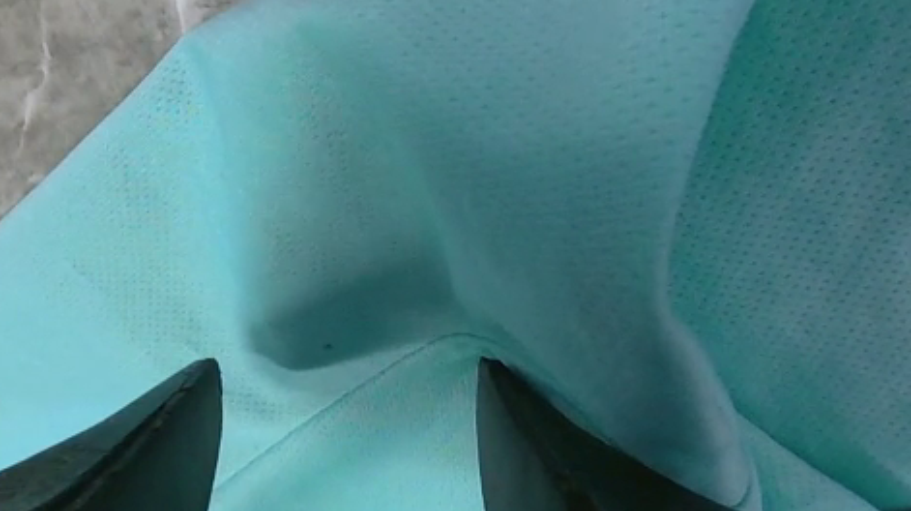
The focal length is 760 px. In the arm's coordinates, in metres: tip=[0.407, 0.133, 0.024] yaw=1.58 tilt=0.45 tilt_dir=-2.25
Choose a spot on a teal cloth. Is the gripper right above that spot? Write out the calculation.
Teal cloth: at (621, 130)
Going straight down, the gripper lands at: (358, 361)
Gap right in the image: about 0.043 m
Gap up in the image: about 0.057 m
Image right, in the arm's axes = (cos(yaw), sin(yaw)) = (cos(1.58), sin(1.58)) = (-0.009, 1.000)
Image up, in the arm's axes = (-sin(yaw), cos(yaw)) = (-1.000, -0.009)
Move = gap right * image right + gap up * image up = 0.043 * (-0.009, 1.000) + 0.057 * (-1.000, -0.009) = (-0.057, 0.042) m
New position = tip + move = (0.407, 0.133) + (-0.057, 0.042) = (0.350, 0.175) m
Distance to move = sqrt((-0.057)^2 + 0.042^2) = 0.071 m
Lined up (within 0.02 m)? 0.071 >= 0.02, so no
